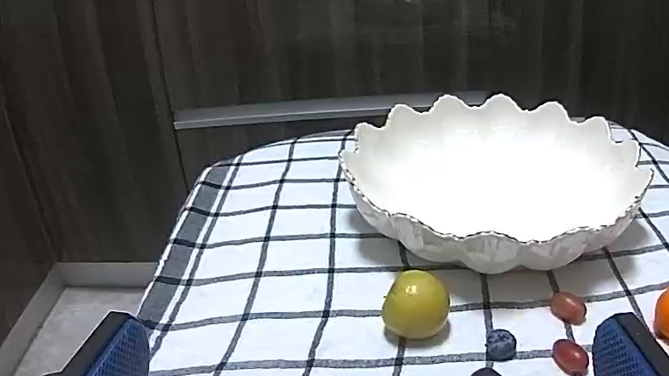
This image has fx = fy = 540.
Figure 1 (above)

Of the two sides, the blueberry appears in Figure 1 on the right.
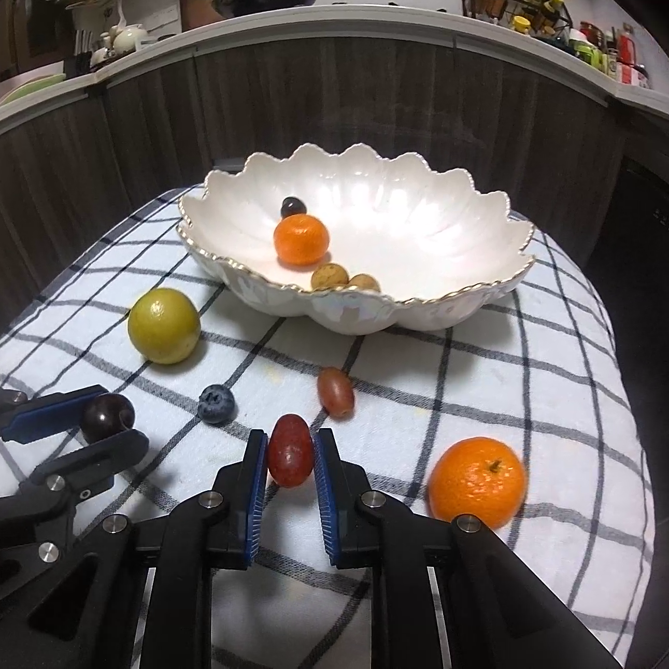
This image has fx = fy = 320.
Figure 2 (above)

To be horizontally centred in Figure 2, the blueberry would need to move right.
